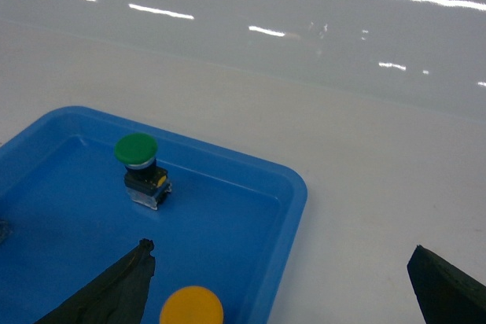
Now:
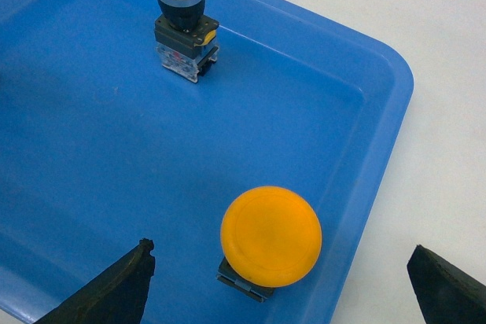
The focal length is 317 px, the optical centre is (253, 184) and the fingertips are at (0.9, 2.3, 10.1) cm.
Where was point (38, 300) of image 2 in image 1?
out of view
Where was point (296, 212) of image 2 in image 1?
[205, 301]
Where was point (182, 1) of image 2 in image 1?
[140, 166]
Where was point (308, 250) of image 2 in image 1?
out of view
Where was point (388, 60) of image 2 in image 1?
[288, 177]
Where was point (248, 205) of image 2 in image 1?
[176, 300]
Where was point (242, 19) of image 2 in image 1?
[188, 159]
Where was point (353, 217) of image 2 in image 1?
[265, 297]
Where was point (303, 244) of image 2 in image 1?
[210, 320]
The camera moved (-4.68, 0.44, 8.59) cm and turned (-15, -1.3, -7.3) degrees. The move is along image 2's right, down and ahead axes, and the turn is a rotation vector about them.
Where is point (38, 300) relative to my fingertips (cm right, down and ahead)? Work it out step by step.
Same point in image 1: out of view, so can't triangulate
Depth by eye ≈ 14.6 cm
Right of the camera = (x - centre x) * depth / focal length = (38 - 253) * 14.6 / 317 = -9.9 cm
Down from the camera = (y - centre y) * depth / focal length = (300 - 184) * 14.6 / 317 = 5.3 cm
From the fingertips = (right, down, depth) - fingertips = (-9.9, 5.3, 14.6) - (0.9, 2.3, 10.1) = (-10.8, 3.0, 4.5) cm
If I closed now, would that point be between the fingertips? no
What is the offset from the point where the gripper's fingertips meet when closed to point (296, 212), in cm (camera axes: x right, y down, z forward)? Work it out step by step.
Same point in image 1: (205, 301)
Lens distortion: small
With the camera's turn undone = (205, 301) rotated by (15, 1.3, 7.3) degrees = (206, 207)
Parallax in x = 206 - 296 = -90 px
Pixels from centre = 206 - 253 = -47 px
Depth = (focal length * move right - pixels from centre * move ahead) / parallax = (317 * (-4.68) - (-47) * 8.59) / (-90) = (-1483.56 - (-403.73)) / (-90) = -1079.83 / (-90) = 12.0 cm
Right of the camera = (x - centre x) * depth / focal length = (296 - 253) * 12.0 / 317 = 1.6 cm
Down from the camera = (y - centre y) * depth / focal length = (212 - 184) * 12.0 / 317 = 1.1 cm
From the fingertips = (right, down, depth) - fingertips = (1.6, 1.1, 12.0) - (0.9, 2.3, 10.1) = (0.7, -1.2, 1.9) cm
If I closed now, would that point be between the fingertips? no
